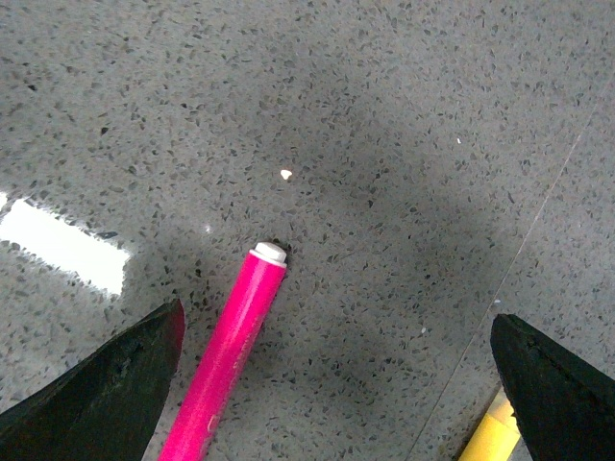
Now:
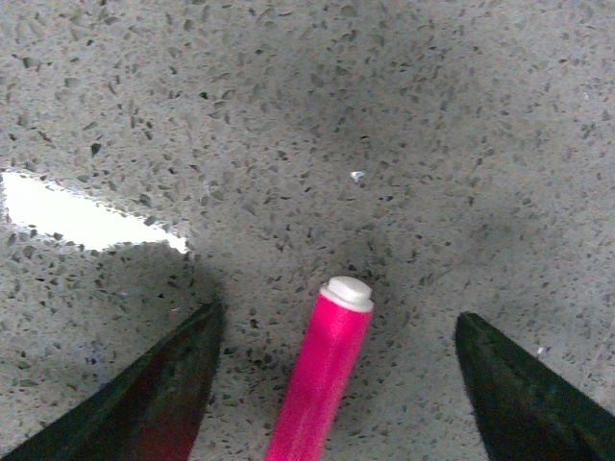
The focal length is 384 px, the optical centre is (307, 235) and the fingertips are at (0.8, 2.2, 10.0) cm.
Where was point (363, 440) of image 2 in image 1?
[275, 384]
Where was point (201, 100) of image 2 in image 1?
[181, 108]
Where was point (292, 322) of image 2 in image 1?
[227, 276]
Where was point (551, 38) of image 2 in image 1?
[431, 99]
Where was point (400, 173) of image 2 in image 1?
[317, 176]
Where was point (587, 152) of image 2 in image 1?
[460, 180]
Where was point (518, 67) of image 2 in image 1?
[408, 114]
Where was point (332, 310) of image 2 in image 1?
[256, 267]
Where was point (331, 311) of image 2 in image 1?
[255, 267]
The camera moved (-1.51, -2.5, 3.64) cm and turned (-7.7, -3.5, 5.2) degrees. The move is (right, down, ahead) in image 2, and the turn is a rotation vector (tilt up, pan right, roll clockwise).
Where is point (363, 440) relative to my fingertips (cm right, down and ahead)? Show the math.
Same point in image 1: (275, 384)
Lens distortion: small
Corrected for the turn = (275, 384) rotated by (7.7, 3.5, -5.2) degrees = (310, 328)
Shift in y = 328 - 440 = -112 px
Pixels from centre = 328 - 235 = 93 px
Depth = (focal length * move down - pixels from centre * move ahead) / shift = (384 * (-2.5) - 93 * 3.64) / (-112) = (-960 - 338.52) / (-112) = -1298.52 / (-112) = 11.6 cm
Right of the camera = (x - centre x) * depth / focal length = (363 - 307) * 11.6 / 384 = 1.7 cm
Down from the camera = (y - centre y) * depth / focal length = (440 - 235) * 11.6 / 384 = 6.2 cm
From the fingertips = (right, down, depth) - fingertips = (1.7, 6.2, 11.6) - (0.8, 2.2, 10.0) = (0.9, 4.0, 1.6) cm
If I closed now, would that point be between the fingertips? no
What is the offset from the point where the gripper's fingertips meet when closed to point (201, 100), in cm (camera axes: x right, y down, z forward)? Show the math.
Same point in image 1: (181, 108)
Lens distortion: small
Corrected for the turn = (181, 108) rotated by (7.7, 3.5, -5.2) degrees = (187, 63)
Shift in y = 63 - 100 = -37 px
Pixels from centre = 63 - 235 = -172 px
Depth = (focal length * move down - pixels from centre * move ahead) / shift = (384 * (-2.5) - (-172) * 3.64) / (-37) = (-960 - (-626.08)) / (-37) = -333.92 / (-37) = 9.0 cm
Right of the camera = (x - centre x) * depth / focal length = (201 - 307) * 9.0 / 384 = -2.5 cm
Down from the camera = (y - centre y) * depth / focal length = (100 - 235) * 9.0 / 384 = -3.2 cm
From the fingertips = (right, down, depth) - fingertips = (-2.5, -3.2, 9.0) - (0.8, 2.2, 10.0) = (-3.3, -5.4, -1.0) cm
If I closed now, would that point be between the fingertips? no
